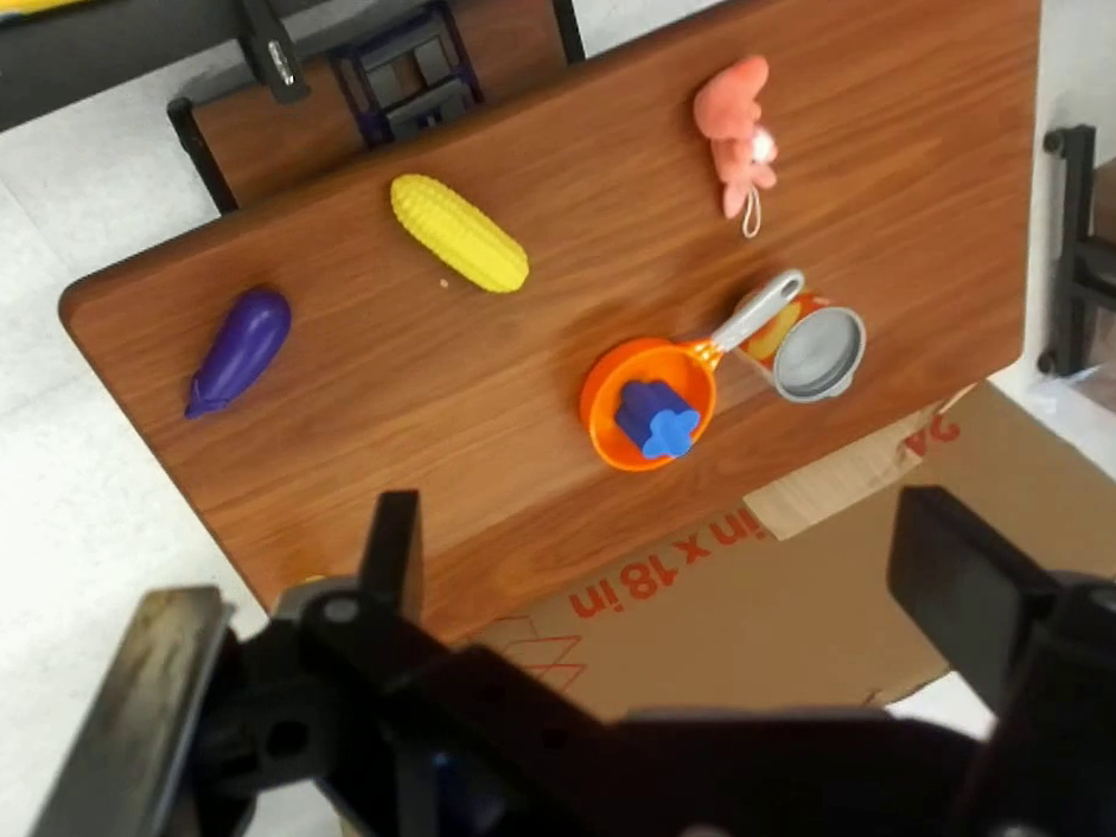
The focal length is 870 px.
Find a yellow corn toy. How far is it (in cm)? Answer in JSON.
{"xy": [459, 234], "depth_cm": 45.0}
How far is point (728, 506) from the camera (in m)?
0.66
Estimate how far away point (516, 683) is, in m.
0.09
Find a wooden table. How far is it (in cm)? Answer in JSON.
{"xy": [459, 403], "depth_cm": 54.5}
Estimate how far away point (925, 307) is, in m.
0.61
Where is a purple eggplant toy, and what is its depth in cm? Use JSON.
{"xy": [243, 350], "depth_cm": 46.5}
